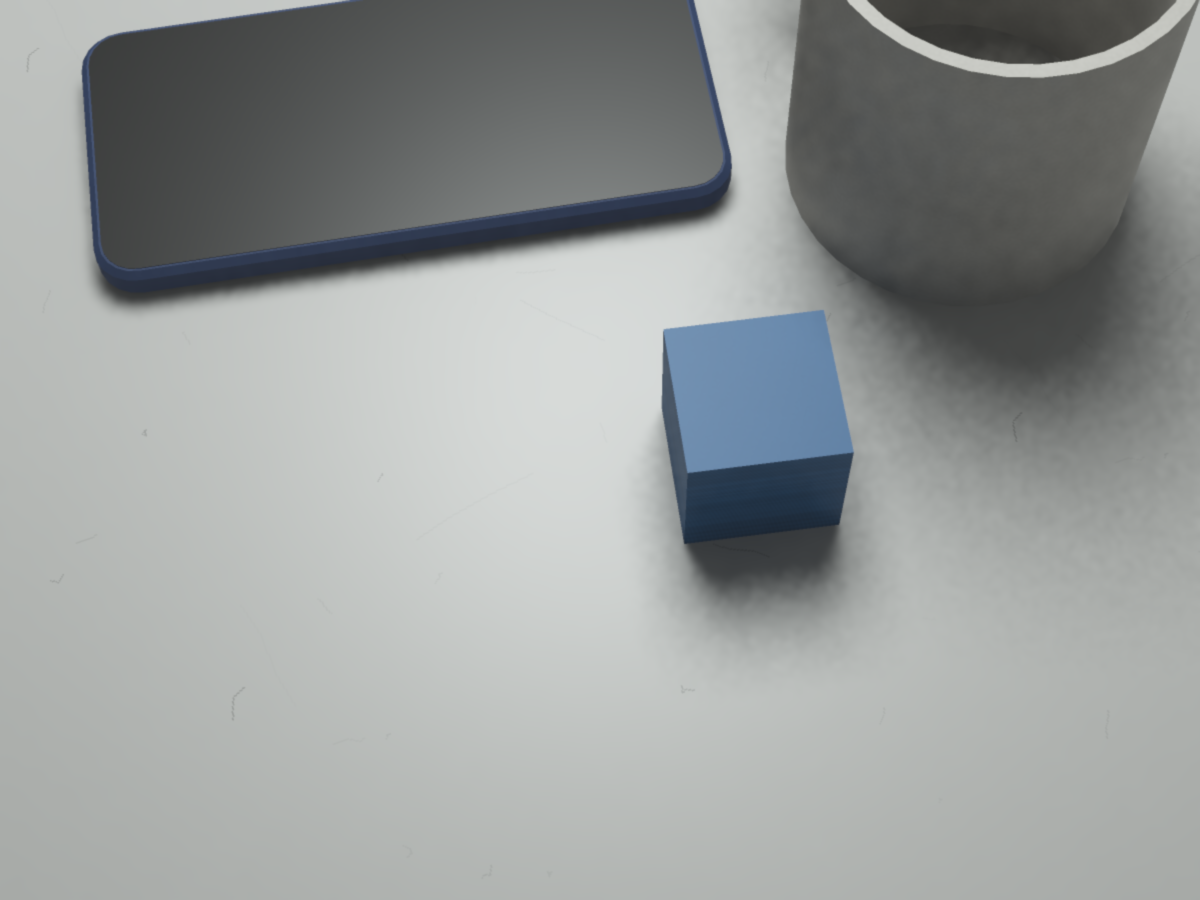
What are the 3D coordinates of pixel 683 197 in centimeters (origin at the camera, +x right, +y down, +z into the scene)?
(1.8, -5.6, 46.4)

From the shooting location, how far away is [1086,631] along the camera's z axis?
42.2 centimetres

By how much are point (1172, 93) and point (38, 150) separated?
26.0cm

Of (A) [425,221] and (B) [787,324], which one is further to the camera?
(A) [425,221]

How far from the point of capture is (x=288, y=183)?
1.526 feet

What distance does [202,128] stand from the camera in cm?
47.2

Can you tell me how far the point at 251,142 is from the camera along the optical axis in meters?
0.470

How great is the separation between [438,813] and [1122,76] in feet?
0.626

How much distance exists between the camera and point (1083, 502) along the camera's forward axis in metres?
0.435

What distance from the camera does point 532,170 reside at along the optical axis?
466 millimetres

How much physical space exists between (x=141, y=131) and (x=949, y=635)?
210 mm

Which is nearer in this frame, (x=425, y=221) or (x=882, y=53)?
(x=882, y=53)

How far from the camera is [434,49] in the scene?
48.2cm

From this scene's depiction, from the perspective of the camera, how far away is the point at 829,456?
1.329 ft

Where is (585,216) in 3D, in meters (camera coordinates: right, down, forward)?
(-0.003, -0.051, 0.463)

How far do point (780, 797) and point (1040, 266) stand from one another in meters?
0.128

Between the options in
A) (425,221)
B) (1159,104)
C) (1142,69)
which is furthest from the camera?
(425,221)
